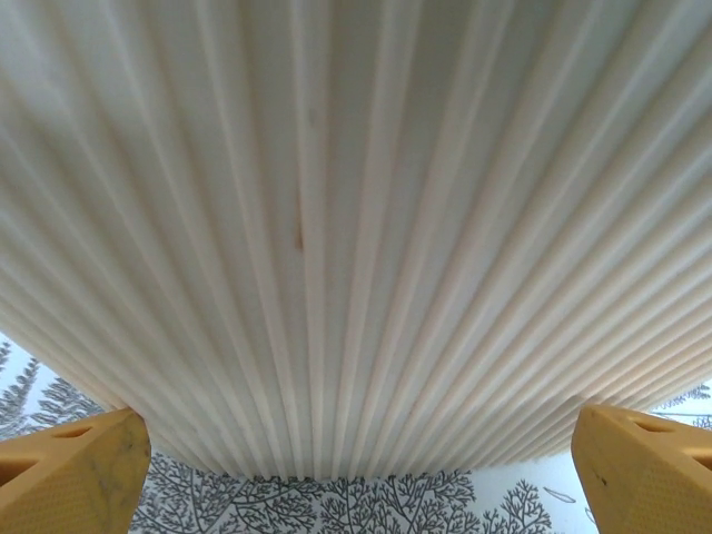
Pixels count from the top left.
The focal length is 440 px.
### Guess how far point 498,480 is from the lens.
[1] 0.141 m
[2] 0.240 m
[1] 0.141 m

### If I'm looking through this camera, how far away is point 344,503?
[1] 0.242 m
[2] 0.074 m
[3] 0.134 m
[3] 0.134 m

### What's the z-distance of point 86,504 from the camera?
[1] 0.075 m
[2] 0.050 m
[1] 0.075 m

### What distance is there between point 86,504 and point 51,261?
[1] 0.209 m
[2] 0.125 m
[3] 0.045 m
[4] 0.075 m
[3] 0.045 m

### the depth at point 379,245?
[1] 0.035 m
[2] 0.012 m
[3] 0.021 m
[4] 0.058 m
[4] 0.058 m

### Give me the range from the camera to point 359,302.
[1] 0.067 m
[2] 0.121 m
[1] 0.067 m

